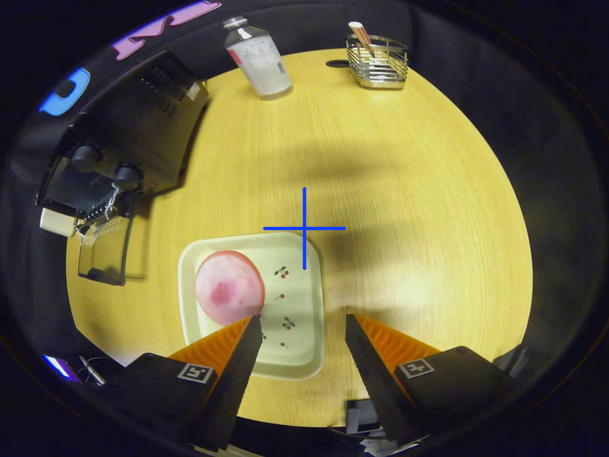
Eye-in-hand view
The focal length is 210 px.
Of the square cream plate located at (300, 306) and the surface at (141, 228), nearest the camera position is the square cream plate located at (300, 306).
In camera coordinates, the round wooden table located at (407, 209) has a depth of 17 centimetres.
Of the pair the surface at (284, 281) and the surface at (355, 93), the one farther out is the surface at (355, 93).
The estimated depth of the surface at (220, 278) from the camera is 19 centimetres.
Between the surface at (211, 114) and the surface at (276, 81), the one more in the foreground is the surface at (276, 81).
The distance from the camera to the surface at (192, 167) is 25 centimetres.
